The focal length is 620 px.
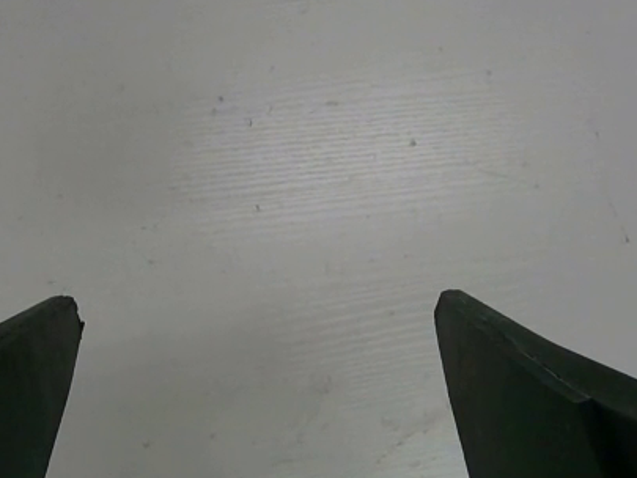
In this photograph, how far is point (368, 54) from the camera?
323 mm

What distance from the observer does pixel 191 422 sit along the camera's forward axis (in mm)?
307

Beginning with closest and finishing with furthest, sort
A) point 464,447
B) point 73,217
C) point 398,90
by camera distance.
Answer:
point 464,447 < point 73,217 < point 398,90

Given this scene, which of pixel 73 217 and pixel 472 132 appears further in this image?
pixel 472 132

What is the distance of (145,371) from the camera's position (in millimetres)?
305

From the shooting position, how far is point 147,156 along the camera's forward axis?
1.012 ft

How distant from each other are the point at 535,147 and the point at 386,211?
0.284 ft

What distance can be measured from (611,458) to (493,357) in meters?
0.04

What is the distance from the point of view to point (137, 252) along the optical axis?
306 mm

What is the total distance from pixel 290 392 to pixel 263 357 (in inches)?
0.86

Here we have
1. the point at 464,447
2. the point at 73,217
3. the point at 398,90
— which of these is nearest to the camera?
the point at 464,447

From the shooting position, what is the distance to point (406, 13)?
326 millimetres

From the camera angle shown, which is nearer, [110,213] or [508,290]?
[110,213]

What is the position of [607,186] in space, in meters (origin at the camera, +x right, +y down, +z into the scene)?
(0.152, -0.028, 0.335)

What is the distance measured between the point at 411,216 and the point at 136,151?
0.14 m

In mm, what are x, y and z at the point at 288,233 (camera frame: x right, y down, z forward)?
(-16, -3, 315)

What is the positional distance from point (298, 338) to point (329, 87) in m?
0.13

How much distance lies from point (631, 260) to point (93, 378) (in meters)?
0.28

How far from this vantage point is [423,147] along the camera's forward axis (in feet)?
1.06

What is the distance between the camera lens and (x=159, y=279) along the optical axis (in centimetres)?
30.7

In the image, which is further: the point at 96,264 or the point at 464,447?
the point at 96,264

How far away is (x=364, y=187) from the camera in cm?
32.1

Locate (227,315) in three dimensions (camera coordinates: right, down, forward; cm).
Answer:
(-4.6, 3.8, 31.1)
